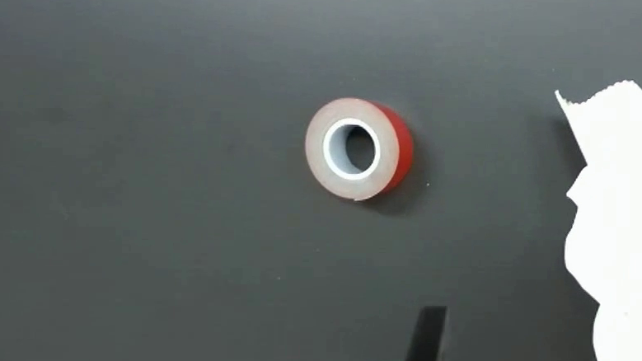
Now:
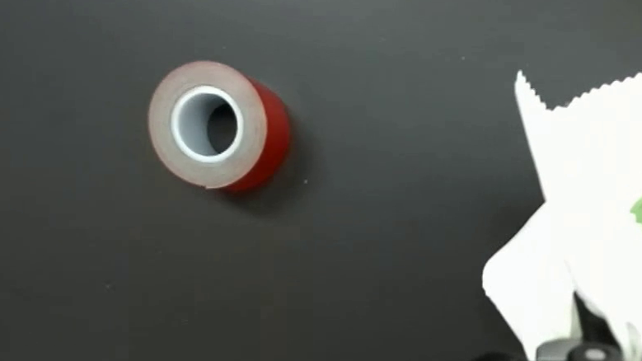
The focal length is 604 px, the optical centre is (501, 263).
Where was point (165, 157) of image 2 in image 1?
[320, 177]
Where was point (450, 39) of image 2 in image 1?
[541, 55]
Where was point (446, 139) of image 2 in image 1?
[543, 141]
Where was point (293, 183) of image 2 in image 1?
[419, 187]
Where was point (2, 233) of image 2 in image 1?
[196, 242]
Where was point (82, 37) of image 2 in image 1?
[241, 81]
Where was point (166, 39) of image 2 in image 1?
[307, 77]
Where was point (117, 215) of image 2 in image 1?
[282, 222]
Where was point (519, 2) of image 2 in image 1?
[599, 18]
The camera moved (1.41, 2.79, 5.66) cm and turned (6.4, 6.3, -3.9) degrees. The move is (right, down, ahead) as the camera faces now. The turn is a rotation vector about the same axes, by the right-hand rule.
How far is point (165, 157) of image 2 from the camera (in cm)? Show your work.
Match in image 1: (320, 177)
Lens distortion: small
With the camera's turn undone = (320, 177) rotated by (-6.4, -6.3, 3.9) degrees = (252, 228)
Parallax in x = 252 - 165 = 87 px
Pixels from centre = 252 - 501 = -249 px
Depth = (focal length * move right - pixels from centre * move ahead) / parallax = (604 * 1.41 - (-249) * 5.66) / 87 = (851.64 - (-1409.34)) / 87 = 2260.98 / 87 = 26.0 cm
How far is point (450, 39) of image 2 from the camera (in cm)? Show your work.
Match in image 1: (541, 55)
Lens distortion: small
With the camera's turn undone = (541, 55) rotated by (-6.4, -6.3, 3.9) degrees = (486, 129)
Parallax in y = 129 - 39 = 90 px
Pixels from centre = 129 - 263 = -134 px
Depth = (focal length * move down - pixels from centre * move ahead) / parallax = (604 * 2.79 - (-134) * 5.66) / 90 = (1685.16 - (-758.44)) / 90 = 2443.6 / 90 = 27.2 cm
